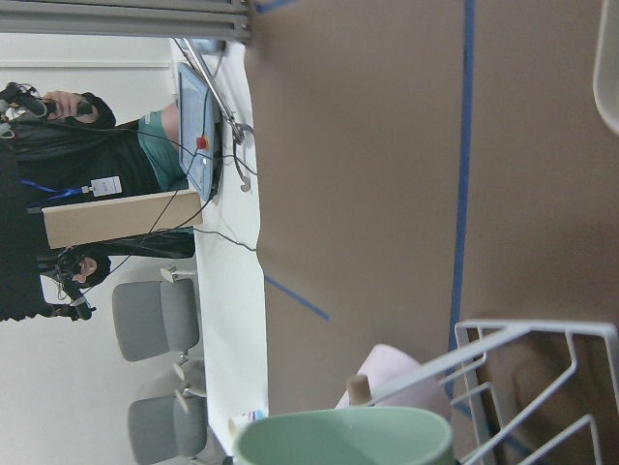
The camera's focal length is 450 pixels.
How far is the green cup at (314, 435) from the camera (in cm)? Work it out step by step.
True span ≈ 8.0 cm
Opposite edges: (239, 435), (452, 435)
Span in the image = 452 − 239 = 213 px
Depth = focal length × true span ÷ span in the image = 450 × 8.0 ÷ 213 = 16.9 cm
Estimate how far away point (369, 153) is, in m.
0.487
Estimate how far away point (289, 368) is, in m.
0.743
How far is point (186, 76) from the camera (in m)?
1.132
